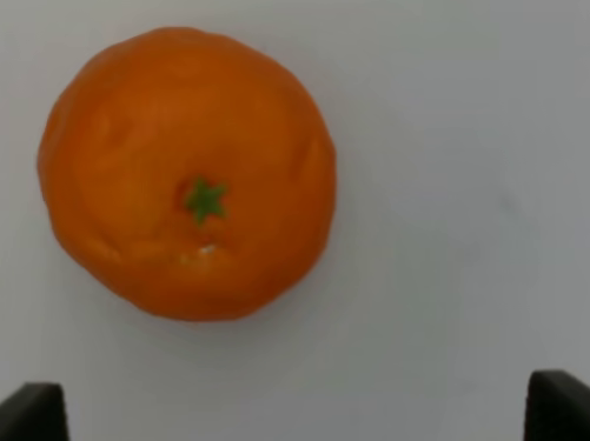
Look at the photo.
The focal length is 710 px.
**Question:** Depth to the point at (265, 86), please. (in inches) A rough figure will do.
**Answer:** The depth is 6in.

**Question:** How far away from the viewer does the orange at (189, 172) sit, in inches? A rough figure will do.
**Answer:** Its depth is about 6in.

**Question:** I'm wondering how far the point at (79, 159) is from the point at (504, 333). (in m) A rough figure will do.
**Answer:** 0.15m

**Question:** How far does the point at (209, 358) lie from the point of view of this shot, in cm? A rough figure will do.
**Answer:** The camera is 21cm from the point at (209, 358).

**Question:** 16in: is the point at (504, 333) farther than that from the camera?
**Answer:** no

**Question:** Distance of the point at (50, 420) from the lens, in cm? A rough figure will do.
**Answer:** Roughly 11cm.

